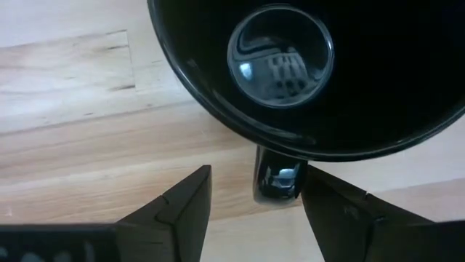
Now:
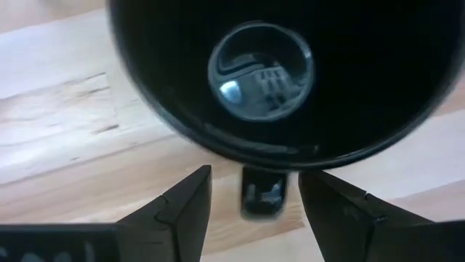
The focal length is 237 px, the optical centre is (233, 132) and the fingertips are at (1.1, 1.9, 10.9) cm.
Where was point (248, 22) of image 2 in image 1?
[275, 3]
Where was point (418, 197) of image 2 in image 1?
[418, 189]
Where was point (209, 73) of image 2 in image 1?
[228, 50]
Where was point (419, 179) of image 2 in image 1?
[422, 172]
